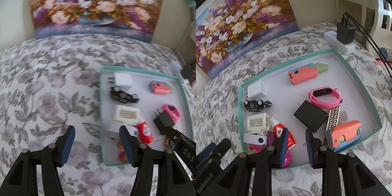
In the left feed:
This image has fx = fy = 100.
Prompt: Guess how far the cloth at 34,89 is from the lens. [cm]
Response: 23

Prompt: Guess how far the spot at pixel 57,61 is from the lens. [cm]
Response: 28

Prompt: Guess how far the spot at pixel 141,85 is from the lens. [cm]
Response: 25

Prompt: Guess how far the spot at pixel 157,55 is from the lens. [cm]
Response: 34

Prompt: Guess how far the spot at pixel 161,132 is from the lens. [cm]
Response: 19

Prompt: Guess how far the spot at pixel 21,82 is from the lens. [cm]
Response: 24

